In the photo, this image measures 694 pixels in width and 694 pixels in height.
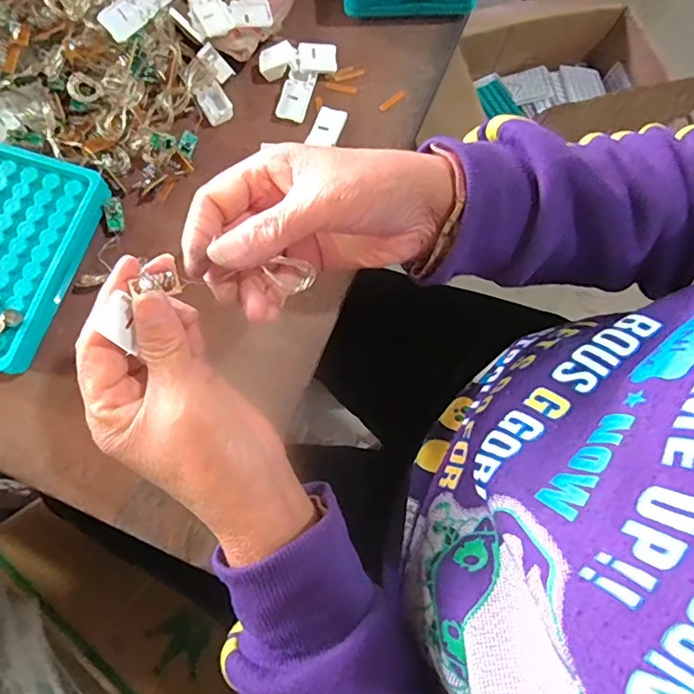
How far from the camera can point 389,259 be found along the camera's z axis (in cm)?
27.4

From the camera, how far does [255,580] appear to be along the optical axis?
232 mm

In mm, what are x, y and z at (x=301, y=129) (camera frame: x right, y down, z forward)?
(-33, -154, 364)

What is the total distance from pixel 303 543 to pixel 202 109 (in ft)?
0.967

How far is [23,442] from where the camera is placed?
0.298 metres

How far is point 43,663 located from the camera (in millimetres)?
395

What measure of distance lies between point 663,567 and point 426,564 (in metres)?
0.115

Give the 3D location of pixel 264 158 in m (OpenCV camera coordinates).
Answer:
(-0.041, -0.091, 0.248)

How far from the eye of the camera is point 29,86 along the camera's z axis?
1.076 ft

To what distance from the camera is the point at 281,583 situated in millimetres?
233

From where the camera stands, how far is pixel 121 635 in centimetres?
51.4

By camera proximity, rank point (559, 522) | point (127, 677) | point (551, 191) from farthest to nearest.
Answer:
point (127, 677)
point (551, 191)
point (559, 522)

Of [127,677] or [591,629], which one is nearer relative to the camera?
[591,629]

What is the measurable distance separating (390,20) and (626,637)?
1.305ft

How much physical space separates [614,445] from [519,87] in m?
1.177

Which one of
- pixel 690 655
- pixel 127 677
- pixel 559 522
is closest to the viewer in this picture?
pixel 690 655

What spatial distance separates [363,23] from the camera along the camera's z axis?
38.6cm

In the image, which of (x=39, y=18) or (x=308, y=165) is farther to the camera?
(x=39, y=18)

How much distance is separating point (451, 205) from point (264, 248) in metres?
0.093

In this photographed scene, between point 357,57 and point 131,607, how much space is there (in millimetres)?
558

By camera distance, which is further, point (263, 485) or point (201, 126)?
point (201, 126)

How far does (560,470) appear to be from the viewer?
245 mm

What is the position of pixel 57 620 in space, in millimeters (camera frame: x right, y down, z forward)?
(-272, 256, 485)
